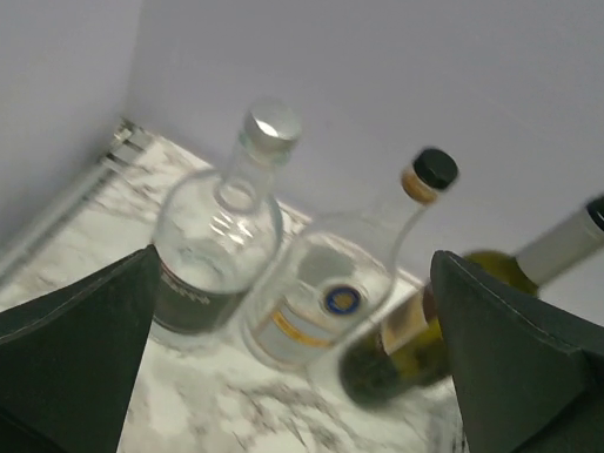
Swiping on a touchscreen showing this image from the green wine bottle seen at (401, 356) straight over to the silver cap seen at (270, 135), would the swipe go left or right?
left
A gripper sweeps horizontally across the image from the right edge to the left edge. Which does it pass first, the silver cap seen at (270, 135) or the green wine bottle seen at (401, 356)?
the green wine bottle
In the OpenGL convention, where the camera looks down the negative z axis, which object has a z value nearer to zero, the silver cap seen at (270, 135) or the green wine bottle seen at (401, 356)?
the silver cap
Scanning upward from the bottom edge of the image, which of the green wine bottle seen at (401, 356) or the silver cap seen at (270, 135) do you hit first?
the green wine bottle
